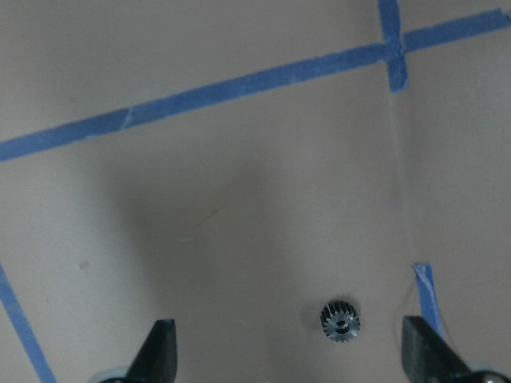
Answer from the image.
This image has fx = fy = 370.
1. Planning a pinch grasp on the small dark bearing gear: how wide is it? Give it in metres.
The small dark bearing gear: about 0.02 m.
